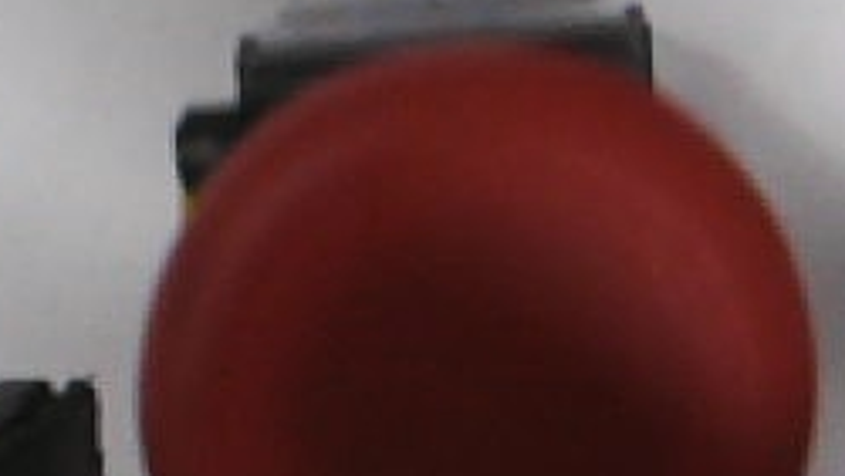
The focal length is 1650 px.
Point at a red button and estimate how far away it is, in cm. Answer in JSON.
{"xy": [481, 376], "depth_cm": 9.1}
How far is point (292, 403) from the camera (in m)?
0.091
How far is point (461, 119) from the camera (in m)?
0.090
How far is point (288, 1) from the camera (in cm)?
16.4
